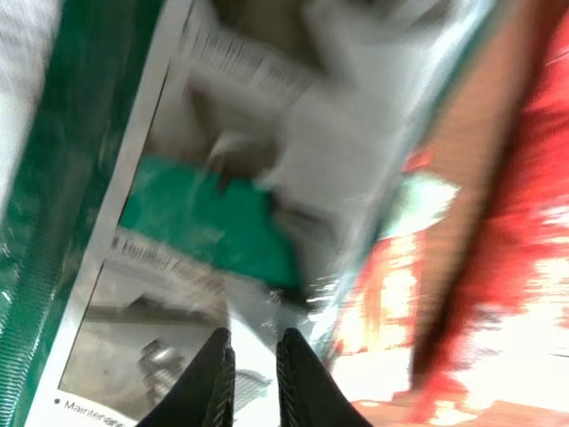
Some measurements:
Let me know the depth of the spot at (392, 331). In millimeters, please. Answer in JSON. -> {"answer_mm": 139}
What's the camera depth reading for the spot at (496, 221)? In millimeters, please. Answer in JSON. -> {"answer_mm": 134}
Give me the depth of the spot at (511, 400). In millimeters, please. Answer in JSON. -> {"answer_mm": 137}
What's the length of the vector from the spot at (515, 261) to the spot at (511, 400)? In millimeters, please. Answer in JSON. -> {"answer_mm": 49}
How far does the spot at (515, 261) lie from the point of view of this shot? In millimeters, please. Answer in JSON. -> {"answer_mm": 128}
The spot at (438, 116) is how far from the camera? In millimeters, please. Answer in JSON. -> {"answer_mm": 130}
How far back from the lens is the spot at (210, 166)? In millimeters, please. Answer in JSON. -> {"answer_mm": 81}
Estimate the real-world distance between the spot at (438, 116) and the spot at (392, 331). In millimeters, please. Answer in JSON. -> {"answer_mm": 75}
